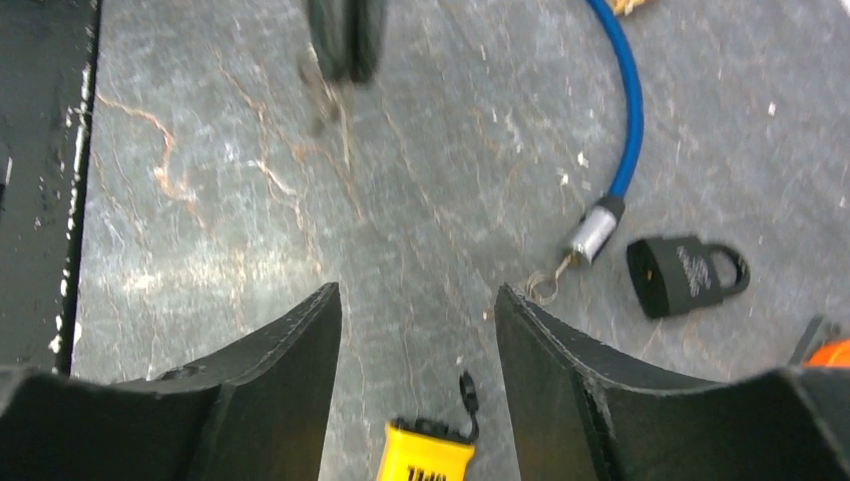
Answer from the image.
Q: From the camera's view, which way should the black lock at column 677, row 285 be slid if it is meant to get closer to the yellow lock at column 429, row 451 sideways: right or left?
A: Left.
Q: When passing the yellow lock at column 429, row 451 over to the black lock at column 677, row 285, does the object travel rightward in the photo?
A: Yes.
